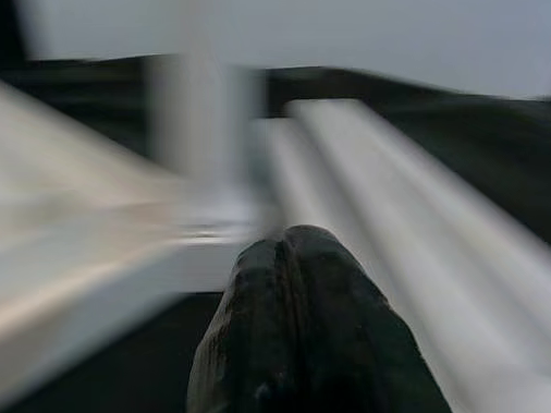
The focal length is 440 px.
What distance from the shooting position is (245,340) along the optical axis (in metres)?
0.06

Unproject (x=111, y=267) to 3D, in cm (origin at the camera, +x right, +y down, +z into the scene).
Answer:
(-7.1, 2.6, 18.6)

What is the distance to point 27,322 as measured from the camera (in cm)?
16.1

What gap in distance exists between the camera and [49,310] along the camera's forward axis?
0.547 ft

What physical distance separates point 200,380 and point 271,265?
2.3 centimetres

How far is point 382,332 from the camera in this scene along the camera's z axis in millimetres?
62

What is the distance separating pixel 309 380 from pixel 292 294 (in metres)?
0.01

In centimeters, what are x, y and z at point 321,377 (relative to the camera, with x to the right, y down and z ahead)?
(0.6, 2.3, 6.0)

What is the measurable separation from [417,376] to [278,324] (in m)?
0.02

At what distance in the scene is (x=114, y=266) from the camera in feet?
0.61

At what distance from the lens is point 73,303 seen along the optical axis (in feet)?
0.57

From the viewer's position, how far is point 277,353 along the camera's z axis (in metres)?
0.06

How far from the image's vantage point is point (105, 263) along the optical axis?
0.19 metres

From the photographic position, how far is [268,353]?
0.06 m

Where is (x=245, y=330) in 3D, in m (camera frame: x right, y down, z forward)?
(-0.004, 0.018, 0.063)
